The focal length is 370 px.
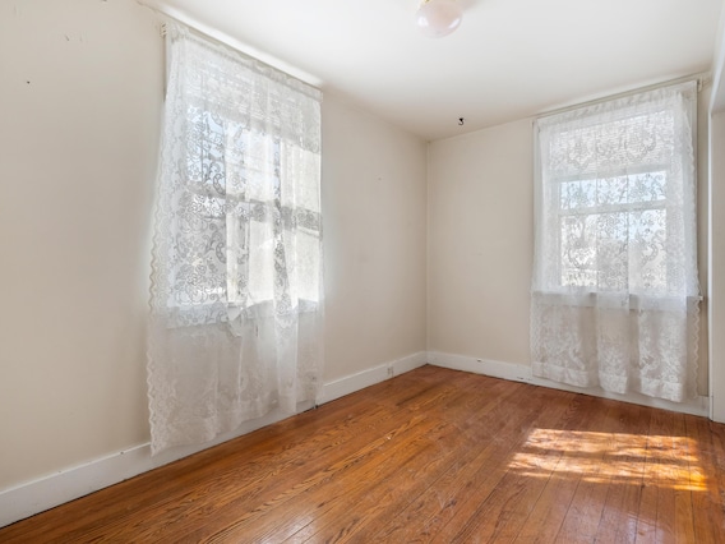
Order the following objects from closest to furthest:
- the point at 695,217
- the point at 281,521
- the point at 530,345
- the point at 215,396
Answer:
the point at 281,521
the point at 215,396
the point at 695,217
the point at 530,345

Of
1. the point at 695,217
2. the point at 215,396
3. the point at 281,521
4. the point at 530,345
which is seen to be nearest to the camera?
the point at 281,521

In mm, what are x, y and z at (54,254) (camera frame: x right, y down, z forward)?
(-1401, -78, 1677)

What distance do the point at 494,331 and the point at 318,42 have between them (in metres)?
2.90

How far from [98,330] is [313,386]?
4.64ft

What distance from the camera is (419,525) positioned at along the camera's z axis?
1539 mm

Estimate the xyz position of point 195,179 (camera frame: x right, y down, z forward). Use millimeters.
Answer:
(-928, -516, 2054)

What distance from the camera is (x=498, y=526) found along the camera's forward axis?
153cm

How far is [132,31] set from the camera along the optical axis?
6.33 feet

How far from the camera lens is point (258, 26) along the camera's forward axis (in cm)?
214

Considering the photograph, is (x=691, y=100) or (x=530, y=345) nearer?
(x=691, y=100)

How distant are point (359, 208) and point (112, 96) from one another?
1913mm

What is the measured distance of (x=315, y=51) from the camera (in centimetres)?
240

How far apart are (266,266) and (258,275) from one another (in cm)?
8

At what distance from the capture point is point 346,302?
3.19 meters

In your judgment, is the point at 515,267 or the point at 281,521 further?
the point at 515,267

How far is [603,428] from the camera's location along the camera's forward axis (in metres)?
2.48

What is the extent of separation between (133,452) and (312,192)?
6.27 ft

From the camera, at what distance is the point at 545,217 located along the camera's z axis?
3.22m

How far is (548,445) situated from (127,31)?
10.9 feet

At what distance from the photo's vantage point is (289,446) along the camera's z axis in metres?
2.24

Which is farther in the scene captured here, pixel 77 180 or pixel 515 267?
pixel 515 267

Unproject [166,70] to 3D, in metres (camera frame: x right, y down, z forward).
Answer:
(-1.08, -1.11, 2.04)
